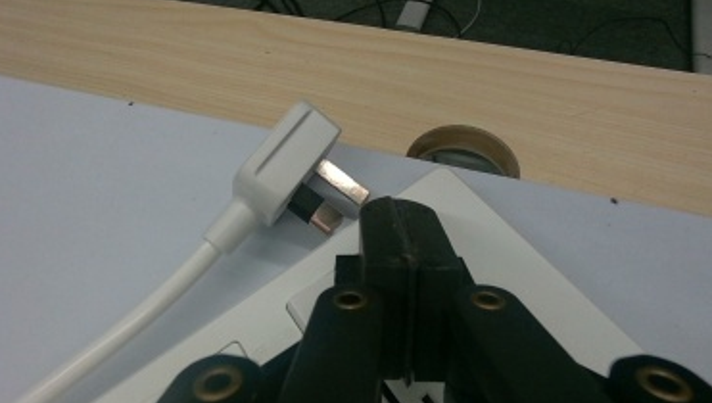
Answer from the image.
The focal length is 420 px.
Q1. Measure how far the surface at (488, 156) and the surface at (261, 96) are from each other. Use millimeters. Leave out the unit.
A1. 116

Q2. Check whether the distance from the camera to the surface at (302, 267) exceeds 67 mm. Reply YES or NO.
A2. YES.

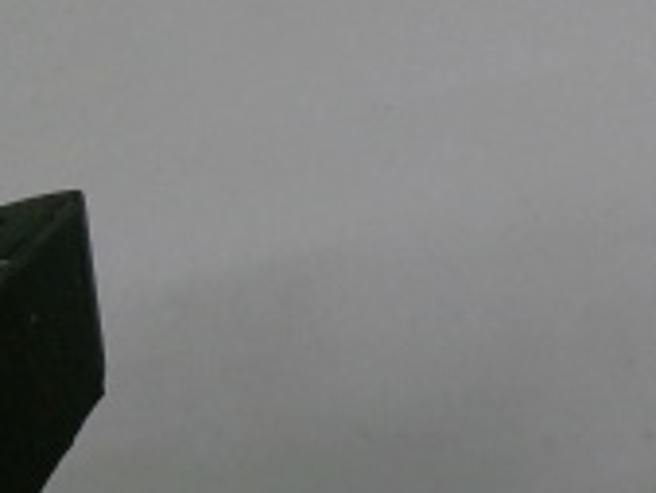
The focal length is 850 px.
Q3. Measure how far the surface at (250, 234) and the surface at (64, 269) are from each other. Use millimeters. Leave out the unit.
A3. 74

Q4. Check whether the distance from the camera to the surface at (196, 328) exceeds 300 mm. Reply YES or NO.
A4. NO.

